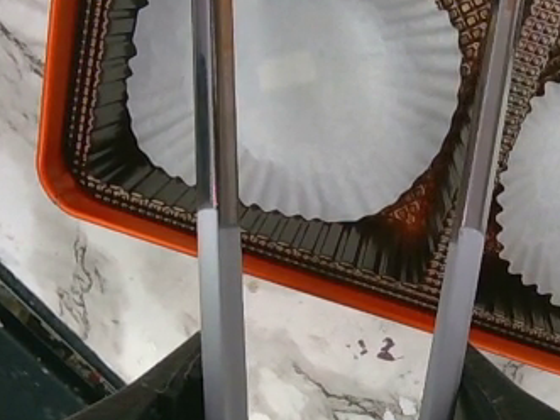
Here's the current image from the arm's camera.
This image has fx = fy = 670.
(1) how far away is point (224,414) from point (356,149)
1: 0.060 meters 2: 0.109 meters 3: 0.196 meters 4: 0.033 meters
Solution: 2
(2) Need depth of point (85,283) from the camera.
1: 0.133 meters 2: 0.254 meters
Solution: 2
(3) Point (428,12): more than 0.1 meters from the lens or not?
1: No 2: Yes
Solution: 2
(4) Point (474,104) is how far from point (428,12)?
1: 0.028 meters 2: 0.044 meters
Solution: 1
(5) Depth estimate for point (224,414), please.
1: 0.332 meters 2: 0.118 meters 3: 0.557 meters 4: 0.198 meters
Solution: 2
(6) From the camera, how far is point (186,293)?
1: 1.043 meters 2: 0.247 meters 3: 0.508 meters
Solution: 2
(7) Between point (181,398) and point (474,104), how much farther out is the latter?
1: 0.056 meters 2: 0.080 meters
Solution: 2
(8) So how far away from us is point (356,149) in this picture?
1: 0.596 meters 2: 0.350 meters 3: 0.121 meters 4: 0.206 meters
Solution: 4
